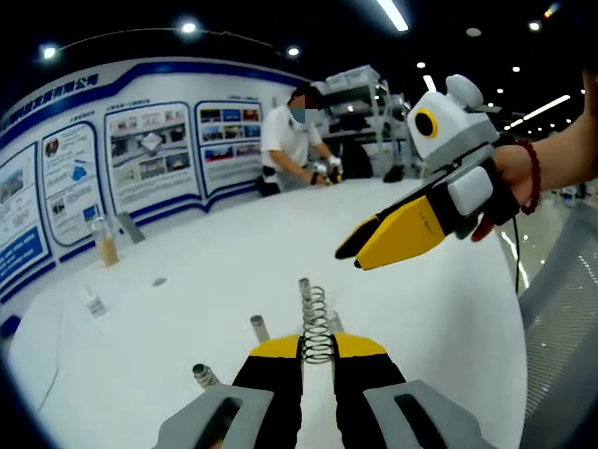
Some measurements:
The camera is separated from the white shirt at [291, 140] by 144.6 centimetres.
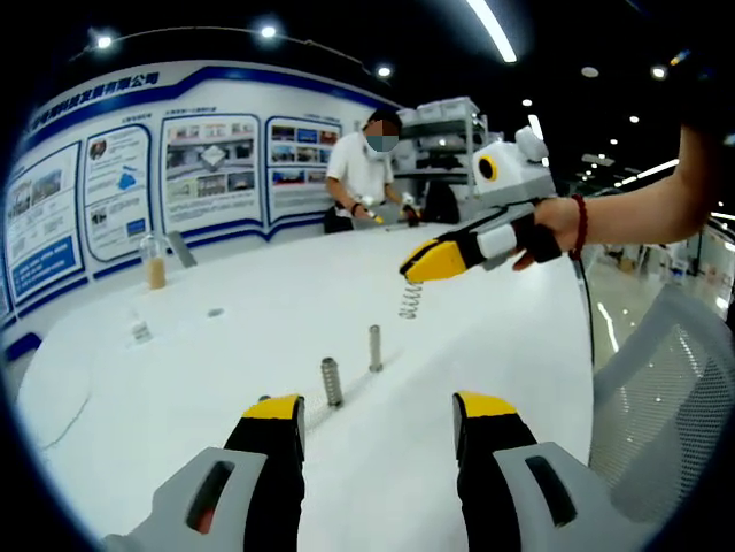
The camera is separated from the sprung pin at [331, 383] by 21.3 centimetres.
